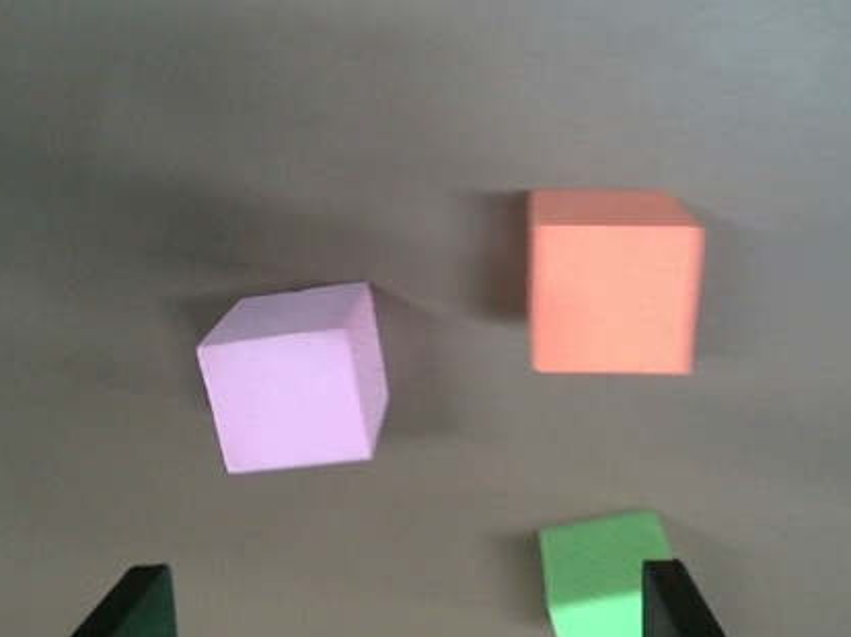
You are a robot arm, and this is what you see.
**Question:** If you average the pixel positions of the pink block near [290, 362] and the orange block near [615, 253], is the result to the right or left of the orange block near [615, 253]?
**Answer:** Left.

**Question:** Reading the photo row by row from the bottom, which of the pink block near [290, 362] or the orange block near [615, 253] would you reach first?
**Answer:** The pink block.

**Question:** If you counted objects on each side of the photo's vertical midline, which side's count, right or left, would include the orange block near [615, 253]?
**Answer:** Right.

**Question:** Which way should the pink block near [290, 362] be pushed to move it toward the middle of the photo, left or right?
**Answer:** Right.

